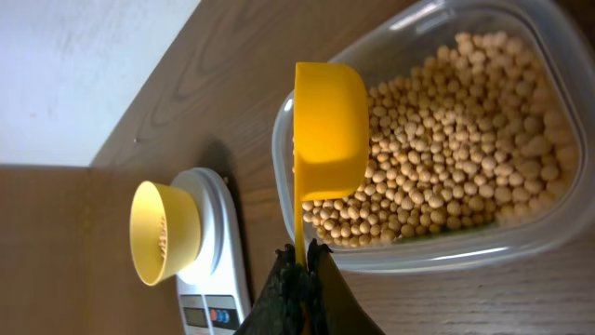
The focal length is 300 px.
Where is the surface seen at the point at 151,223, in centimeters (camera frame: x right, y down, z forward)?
(-19.1, 7.7, 39.9)

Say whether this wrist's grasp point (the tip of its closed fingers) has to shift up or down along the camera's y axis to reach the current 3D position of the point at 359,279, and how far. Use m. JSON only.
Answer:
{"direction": "down", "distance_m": 0.056}

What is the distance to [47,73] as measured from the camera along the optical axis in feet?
1.82

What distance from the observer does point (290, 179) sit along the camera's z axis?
0.20 metres

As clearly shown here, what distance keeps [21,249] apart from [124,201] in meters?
0.44

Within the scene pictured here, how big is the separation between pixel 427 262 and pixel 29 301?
1108mm

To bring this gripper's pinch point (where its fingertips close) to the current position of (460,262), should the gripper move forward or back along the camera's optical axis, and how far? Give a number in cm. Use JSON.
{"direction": "forward", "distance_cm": 3.1}

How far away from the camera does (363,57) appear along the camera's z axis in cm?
16.7

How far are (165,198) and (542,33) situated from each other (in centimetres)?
32.6

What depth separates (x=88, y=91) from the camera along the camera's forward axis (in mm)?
627

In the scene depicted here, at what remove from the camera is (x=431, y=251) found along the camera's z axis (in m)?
0.13

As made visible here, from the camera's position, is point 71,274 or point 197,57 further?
point 71,274

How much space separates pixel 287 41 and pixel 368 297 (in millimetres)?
254

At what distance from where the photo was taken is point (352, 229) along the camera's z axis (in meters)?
0.18

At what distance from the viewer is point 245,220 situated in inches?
13.87

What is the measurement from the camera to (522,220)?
13.1cm

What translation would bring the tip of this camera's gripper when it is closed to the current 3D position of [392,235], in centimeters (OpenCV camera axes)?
(5.3, 0.3, 6.7)

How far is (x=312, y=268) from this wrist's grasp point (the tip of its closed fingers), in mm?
15

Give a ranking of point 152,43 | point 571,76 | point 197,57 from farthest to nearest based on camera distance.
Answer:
point 152,43 > point 197,57 > point 571,76

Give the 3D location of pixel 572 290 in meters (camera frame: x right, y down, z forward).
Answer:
(0.140, 0.063, 0.151)

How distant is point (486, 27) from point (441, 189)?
79 mm

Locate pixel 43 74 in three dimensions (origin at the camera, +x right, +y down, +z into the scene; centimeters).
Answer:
(-46.8, -16.9, 55.6)

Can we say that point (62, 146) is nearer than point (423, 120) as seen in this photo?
No

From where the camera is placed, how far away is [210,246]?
1.111 ft

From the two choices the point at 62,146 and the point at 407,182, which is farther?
the point at 62,146

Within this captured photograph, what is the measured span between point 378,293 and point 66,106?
756mm

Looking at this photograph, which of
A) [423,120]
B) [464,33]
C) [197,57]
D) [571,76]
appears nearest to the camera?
[571,76]
